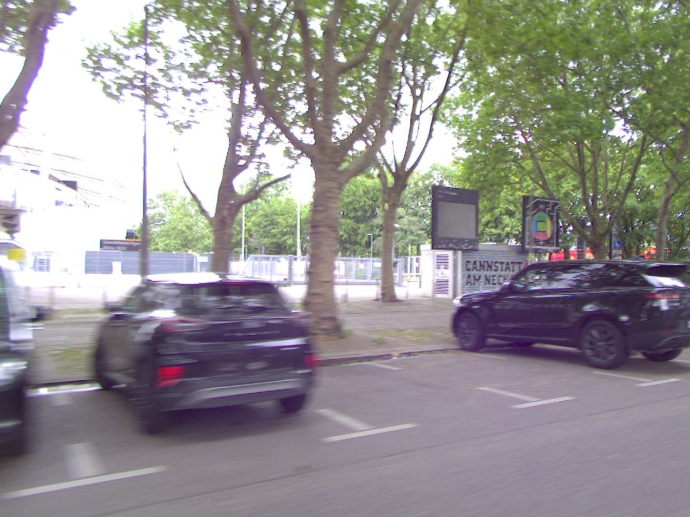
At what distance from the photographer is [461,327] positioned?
11481mm

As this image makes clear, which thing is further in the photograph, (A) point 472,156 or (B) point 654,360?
(A) point 472,156

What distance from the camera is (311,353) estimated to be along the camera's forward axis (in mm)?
5446

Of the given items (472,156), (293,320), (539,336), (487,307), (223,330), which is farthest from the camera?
(472,156)

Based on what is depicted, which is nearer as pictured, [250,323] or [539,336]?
[250,323]

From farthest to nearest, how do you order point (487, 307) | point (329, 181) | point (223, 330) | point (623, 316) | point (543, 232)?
point (543, 232) → point (329, 181) → point (487, 307) → point (623, 316) → point (223, 330)

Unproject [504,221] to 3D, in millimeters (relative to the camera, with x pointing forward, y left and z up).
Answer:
(50872, -15057, 3355)

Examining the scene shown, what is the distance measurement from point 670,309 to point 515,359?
2.49m

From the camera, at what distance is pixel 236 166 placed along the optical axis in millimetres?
18131

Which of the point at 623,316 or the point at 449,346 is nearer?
the point at 623,316

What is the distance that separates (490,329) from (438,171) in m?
54.4

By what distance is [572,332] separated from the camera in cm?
936

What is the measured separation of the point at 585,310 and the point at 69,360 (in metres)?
8.72

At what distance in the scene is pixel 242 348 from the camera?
491cm

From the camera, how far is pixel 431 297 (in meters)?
22.5

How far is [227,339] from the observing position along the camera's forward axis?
4907 mm

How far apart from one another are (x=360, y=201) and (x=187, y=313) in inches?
2399

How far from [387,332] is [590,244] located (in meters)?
20.7

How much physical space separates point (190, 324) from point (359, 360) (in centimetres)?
488

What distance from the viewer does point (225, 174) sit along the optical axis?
57.9ft

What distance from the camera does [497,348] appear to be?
1088cm

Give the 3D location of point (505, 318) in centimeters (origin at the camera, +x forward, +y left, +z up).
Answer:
(1031, -308, -112)

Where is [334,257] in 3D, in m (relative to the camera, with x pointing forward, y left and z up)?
(12.05, 0.24, 0.02)
